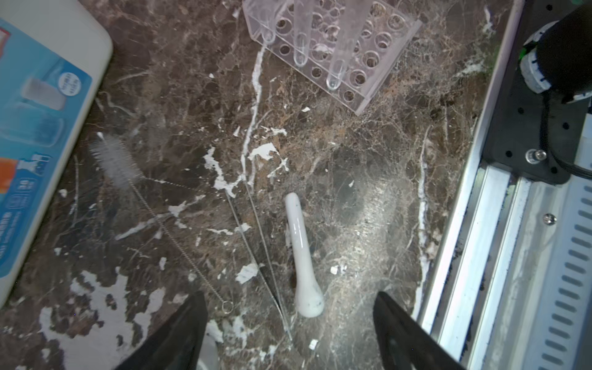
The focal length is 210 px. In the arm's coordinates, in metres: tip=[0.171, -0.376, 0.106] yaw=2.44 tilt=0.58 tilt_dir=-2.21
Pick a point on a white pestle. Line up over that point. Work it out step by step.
White pestle: at (301, 250)
Going straight down, the gripper lands at: (290, 255)
Offset right in the picture ≈ 0.010 m
Offset up in the picture ≈ 0.007 m
Picture right, in the arm's axes = (cos(yaw), sin(yaw)) = (cos(2.44), sin(2.44)) = (-0.764, 0.645)
Picture up, in the arm's axes = (-sin(yaw), cos(yaw)) = (-0.645, -0.764)
Move = offset right × picture right + offset up × picture up = 0.010 × (-0.764, 0.645) + 0.007 × (-0.645, -0.764) = (-0.012, 0.001) m
Target = tip + move = (0.171, -0.376) + (-0.012, 0.001) = (0.159, -0.375) m
Length of the move = √((-0.012)² + 0.001²) = 0.012 m
Lined up before moving (within 0.02 m)? 0.012 < 0.02, so yes
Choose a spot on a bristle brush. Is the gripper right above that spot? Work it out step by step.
Bristle brush: at (116, 162)
Going straight down, the gripper lands at: (290, 255)
Offset right in the picture ≈ -0.170 m
Offset up in the picture ≈ 0.085 m
Picture right, in the arm's axes = (cos(yaw), sin(yaw)) = (cos(2.44), sin(2.44)) = (-0.764, 0.645)
Picture up, in the arm's axes = (-sin(yaw), cos(yaw)) = (-0.645, -0.764)
Move = offset right × picture right + offset up × picture up = -0.170 × (-0.764, 0.645) + 0.085 × (-0.645, -0.764) = (0.075, -0.175) m
Target = tip + move = (0.171, -0.376) + (0.075, -0.175) = (0.246, -0.551) m
Length of the move = √(0.075² + (-0.175)²) = 0.190 m
Lined up (within 0.02 m)? 0.190 ≥ 0.02, so no
